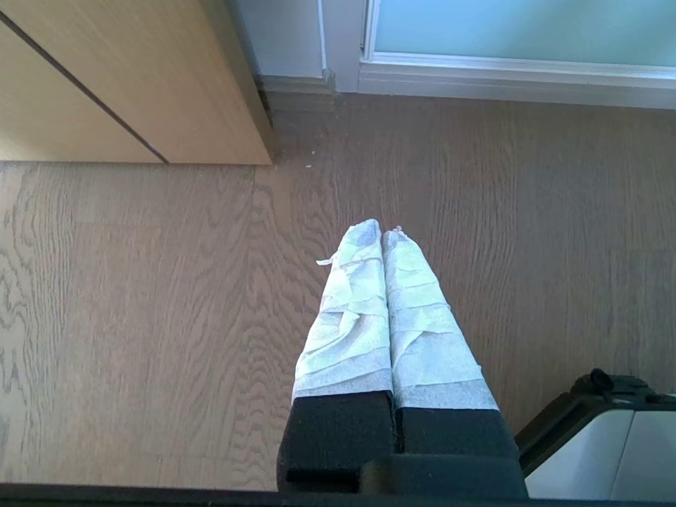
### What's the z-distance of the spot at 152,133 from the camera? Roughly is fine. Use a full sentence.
The spot at 152,133 sits 56cm from the camera.

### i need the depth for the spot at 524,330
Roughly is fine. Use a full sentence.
The distance between the lens and the spot at 524,330 is 67cm.

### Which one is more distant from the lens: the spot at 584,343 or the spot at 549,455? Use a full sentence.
Comparing how far the spot at 584,343 and the spot at 549,455 are from the camera, the farther is the spot at 584,343.

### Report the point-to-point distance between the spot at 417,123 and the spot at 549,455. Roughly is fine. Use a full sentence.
The actual distance between the spot at 417,123 and the spot at 549,455 is close to 49cm.

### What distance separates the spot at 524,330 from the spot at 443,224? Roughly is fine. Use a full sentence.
Between the spot at 524,330 and the spot at 443,224, the distance is 19cm.

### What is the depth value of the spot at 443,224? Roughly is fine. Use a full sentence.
The scene depth at the spot at 443,224 is 69cm.

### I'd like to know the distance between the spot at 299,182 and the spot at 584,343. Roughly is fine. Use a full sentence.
Measured in 3D, the distance from the spot at 299,182 to the spot at 584,343 is 48cm.

